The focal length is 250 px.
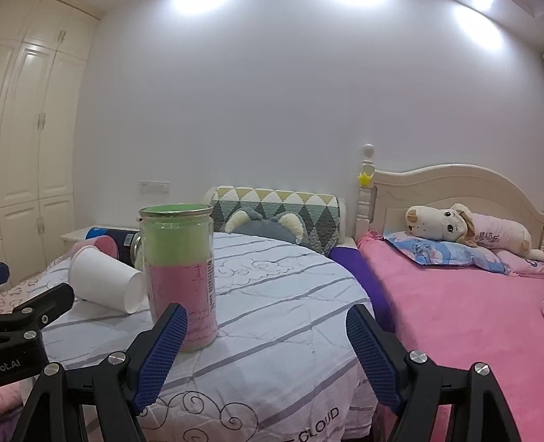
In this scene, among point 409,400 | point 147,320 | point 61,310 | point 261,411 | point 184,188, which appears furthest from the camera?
point 184,188

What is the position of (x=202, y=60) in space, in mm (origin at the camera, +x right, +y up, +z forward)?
(-424, 1020, 1301)

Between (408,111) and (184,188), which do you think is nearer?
(408,111)

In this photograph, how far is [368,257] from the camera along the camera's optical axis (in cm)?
104.1

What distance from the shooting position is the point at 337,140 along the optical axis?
129.0 centimetres

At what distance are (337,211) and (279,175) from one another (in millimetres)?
387

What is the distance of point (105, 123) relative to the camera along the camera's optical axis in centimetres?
148.2

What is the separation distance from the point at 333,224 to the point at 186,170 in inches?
36.49

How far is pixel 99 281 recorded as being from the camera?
0.749 feet

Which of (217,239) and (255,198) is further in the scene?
(255,198)

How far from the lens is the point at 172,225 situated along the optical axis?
18.6cm

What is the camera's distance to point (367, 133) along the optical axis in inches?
49.44

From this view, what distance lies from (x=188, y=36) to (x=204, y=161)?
919 mm

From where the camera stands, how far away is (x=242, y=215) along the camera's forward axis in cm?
116.6

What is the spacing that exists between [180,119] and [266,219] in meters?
0.87

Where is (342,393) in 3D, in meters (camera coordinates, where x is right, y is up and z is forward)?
(0.068, -0.160, 0.188)

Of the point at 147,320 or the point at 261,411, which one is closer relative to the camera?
the point at 261,411

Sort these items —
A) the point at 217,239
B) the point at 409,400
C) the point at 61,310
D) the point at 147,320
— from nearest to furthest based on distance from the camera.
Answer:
the point at 409,400, the point at 61,310, the point at 147,320, the point at 217,239

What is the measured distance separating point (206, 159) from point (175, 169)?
225 mm

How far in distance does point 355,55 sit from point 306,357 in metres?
1.53

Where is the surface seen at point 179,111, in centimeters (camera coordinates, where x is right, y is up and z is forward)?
(-57.0, 69.9, 138.9)

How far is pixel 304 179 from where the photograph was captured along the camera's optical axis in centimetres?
136.3

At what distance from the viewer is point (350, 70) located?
1.20m
